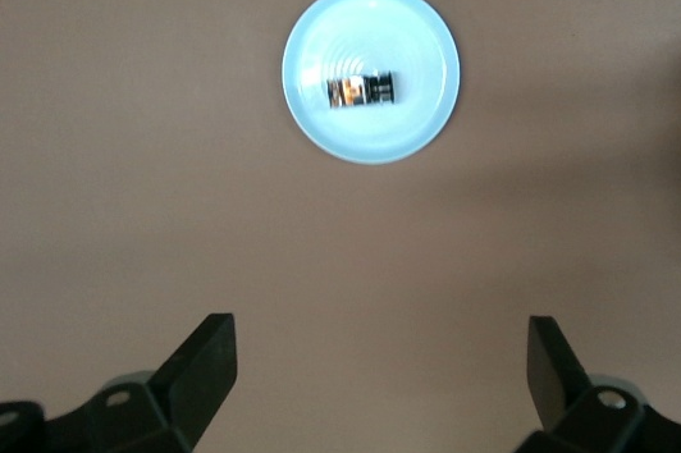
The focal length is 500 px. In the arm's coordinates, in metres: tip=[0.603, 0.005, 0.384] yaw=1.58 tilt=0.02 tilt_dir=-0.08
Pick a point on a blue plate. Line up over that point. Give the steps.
Blue plate: at (365, 28)
Where the gripper would land: (405, 174)
Offset right in the image ≈ -0.039 m
Offset up in the image ≈ 0.157 m
Image right, in the arm's axes = (cos(yaw), sin(yaw)) = (cos(1.58), sin(1.58)) = (-0.009, 1.000)
Image up, in the arm's axes = (-sin(yaw), cos(yaw)) = (-1.000, -0.009)
Move = offset right * image right + offset up * image up = -0.039 * (-0.009, 1.000) + 0.157 * (-1.000, -0.009) = (-0.157, -0.040) m
Target = tip + move = (0.603, 0.005) + (-0.157, -0.040) = (0.446, -0.035) m
Distance to move = sqrt((-0.157)^2 + (-0.040)^2) = 0.162 m
Lined up to begin with (within 0.02 m)? 0.162 >= 0.02, so no
